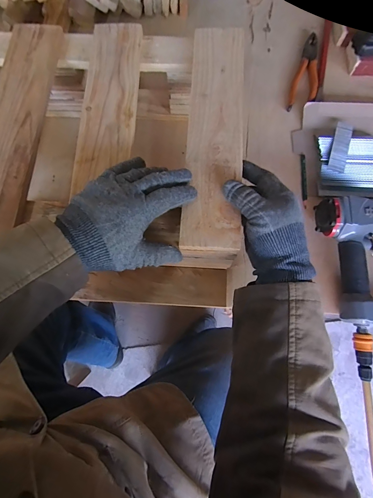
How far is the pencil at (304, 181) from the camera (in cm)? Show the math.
Opposite edges: (302, 154), (305, 208)
Real size across the line of sight ≈ 9.9 cm
Size in pixels = √((305 − 302)² + (208 − 154)²) = 54 px
Focal length ≈ 270 px
Distance from the camera = focal length × real size / size in pixels = 270 × 9.9 / 54 = 49.5 cm
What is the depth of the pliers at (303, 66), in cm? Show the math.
Opposite edges: (314, 32), (287, 111)
Real size across the line of sight ≈ 17.0 cm
Size in pixels = √((314 − 287)² + (111 − 32)²) = 83 px
Distance from the camera = focal length × real size / size in pixels = 270 × 17.0 / 83 = 55.3 cm
